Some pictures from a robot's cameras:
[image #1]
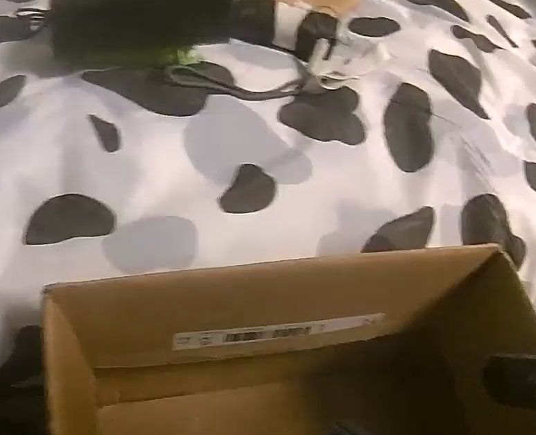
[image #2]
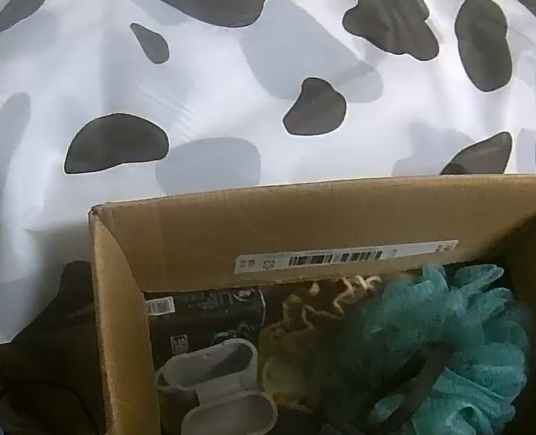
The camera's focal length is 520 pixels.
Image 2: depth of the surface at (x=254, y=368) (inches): 11.0
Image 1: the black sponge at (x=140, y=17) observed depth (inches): 12.6
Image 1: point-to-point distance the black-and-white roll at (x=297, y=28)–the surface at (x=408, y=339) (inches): 9.8
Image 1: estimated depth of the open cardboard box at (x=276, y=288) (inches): 10.3
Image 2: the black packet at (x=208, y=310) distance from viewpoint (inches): 11.0
